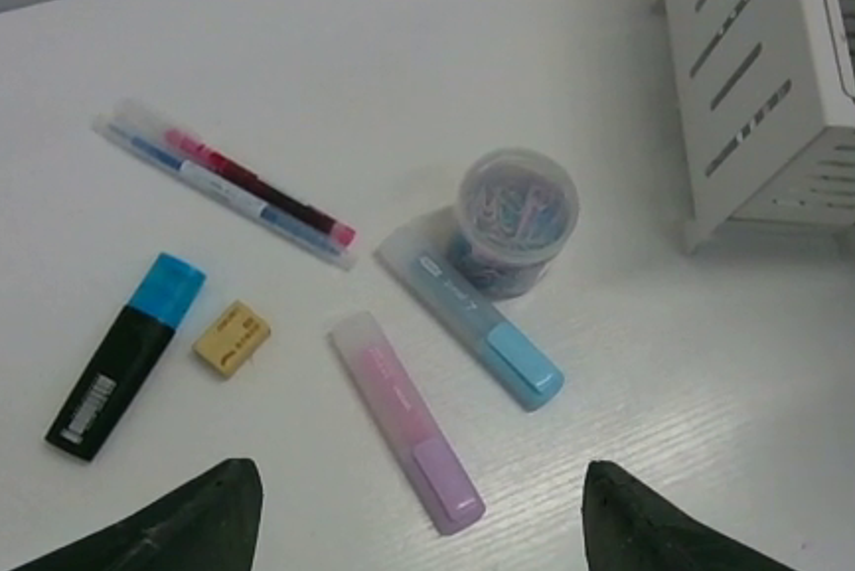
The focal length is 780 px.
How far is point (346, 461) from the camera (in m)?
0.376
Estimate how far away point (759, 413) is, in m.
0.415
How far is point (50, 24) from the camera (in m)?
0.416
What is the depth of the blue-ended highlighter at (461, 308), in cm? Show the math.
True size: about 11.8 cm
Opposite edges: (390, 237), (551, 398)
Apparent size = sqrt((551 - 390)^2 + (398 - 237)^2) = 228 px
Depth = focal length * true size / apparent size = 780 * 11.8 / 228 = 40.4 cm
